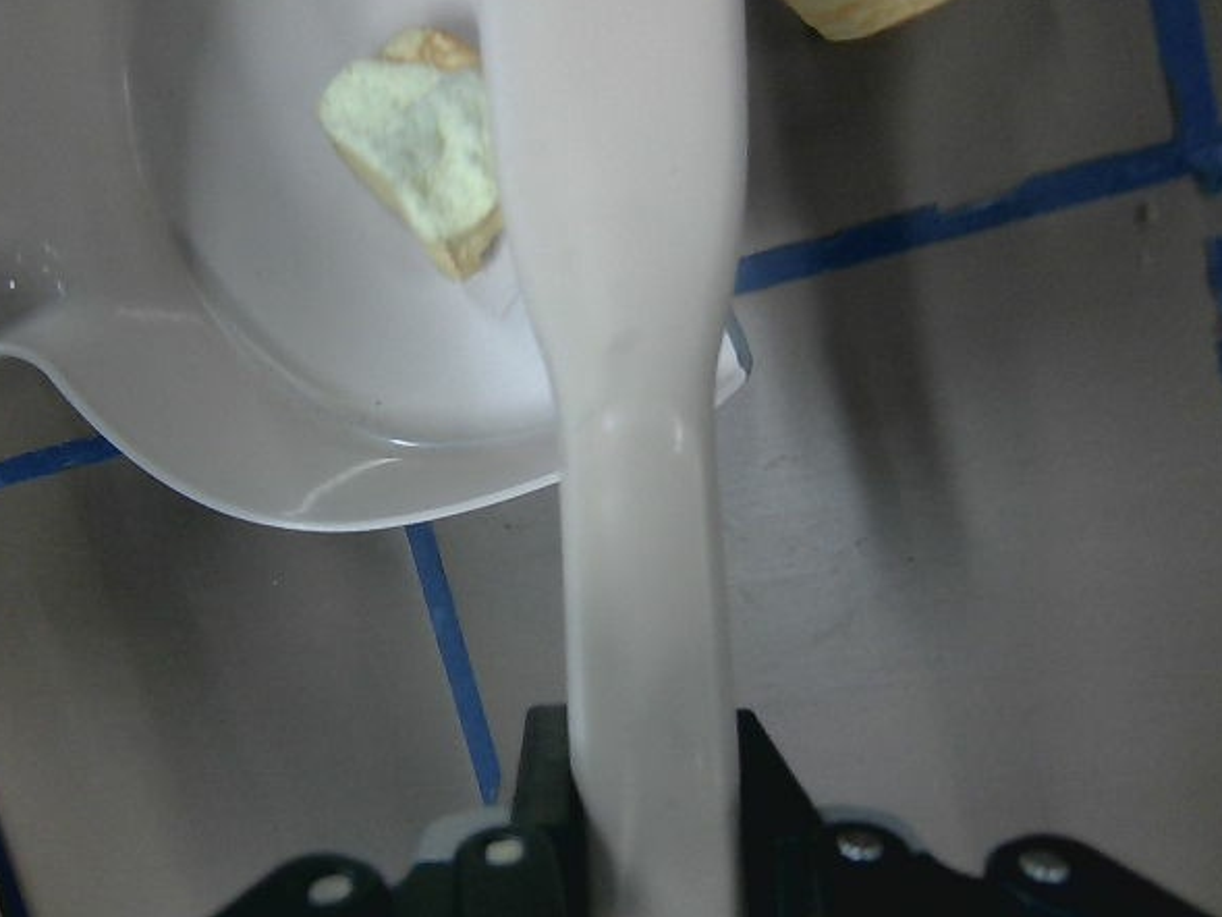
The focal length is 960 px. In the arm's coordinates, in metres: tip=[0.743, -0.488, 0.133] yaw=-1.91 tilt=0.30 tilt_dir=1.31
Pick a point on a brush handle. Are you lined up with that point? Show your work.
Brush handle: at (631, 341)
Spot straight below the gripper: (643, 768)
Offset right in the picture ≈ 0.003 m
Offset up in the picture ≈ 0.071 m
Picture right, in the arm's axes = (cos(yaw), sin(yaw)) = (cos(-1.91), sin(-1.91)) = (-0.333, -0.943)
Picture up, in the arm's axes = (-sin(yaw), cos(yaw)) = (0.943, -0.333)
Move = offset right × picture right + offset up × picture up = 0.003 × (-0.333, -0.943) + 0.071 × (0.943, -0.333) = (0.066, -0.026) m
Goal = tip + move = (0.743, -0.488) + (0.066, -0.026) = (0.809, -0.514) m
Distance to move = √(0.066² + (-0.026)²) = 0.071 m
Lined up (within 0.02 m)? 0.071 ≥ 0.02, so no
